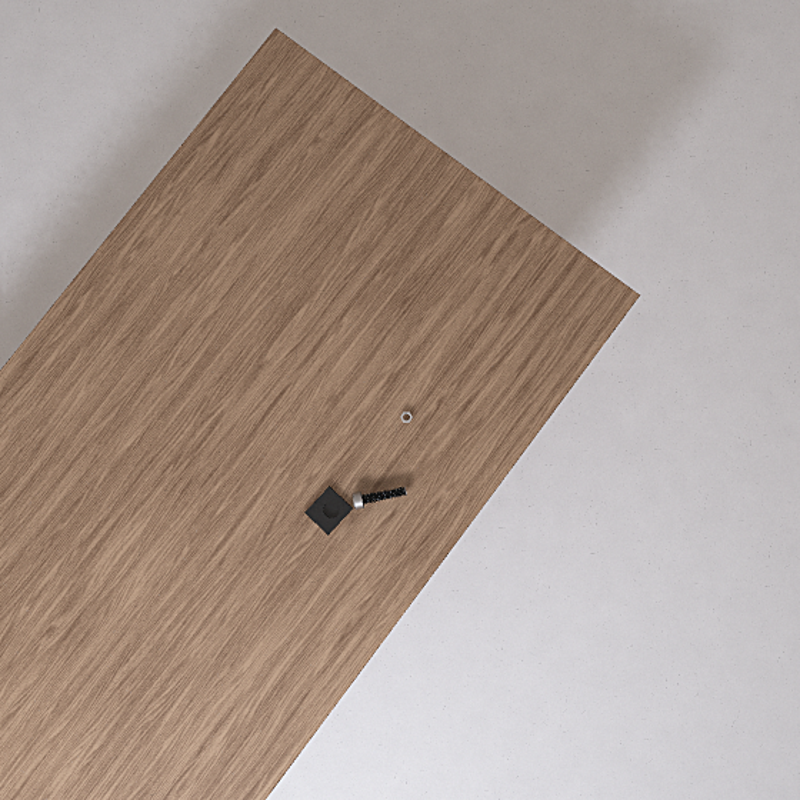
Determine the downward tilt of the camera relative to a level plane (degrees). 86
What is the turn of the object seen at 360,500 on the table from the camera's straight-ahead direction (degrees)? 79
